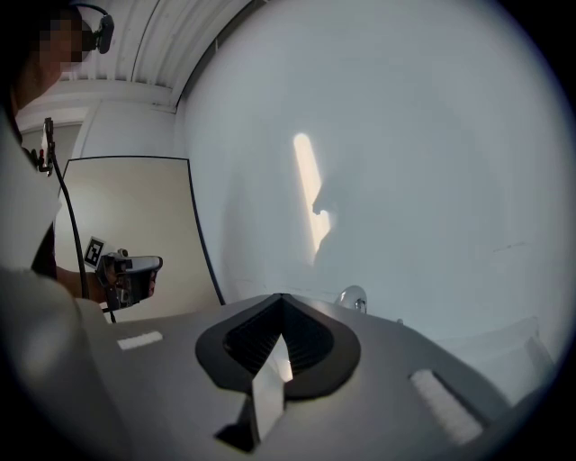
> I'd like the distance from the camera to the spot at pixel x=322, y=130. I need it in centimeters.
Estimated at 27.6 centimeters.
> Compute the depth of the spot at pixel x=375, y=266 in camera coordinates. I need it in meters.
Its depth is about 0.246 meters.
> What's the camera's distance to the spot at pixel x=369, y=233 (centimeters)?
24.9 centimeters.
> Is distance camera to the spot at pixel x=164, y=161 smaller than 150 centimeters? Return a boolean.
true
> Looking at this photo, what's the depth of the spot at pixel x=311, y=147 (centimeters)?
About 30.0 centimeters from the camera.
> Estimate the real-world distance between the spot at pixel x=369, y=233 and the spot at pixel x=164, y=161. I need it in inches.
Around 48.7 inches.
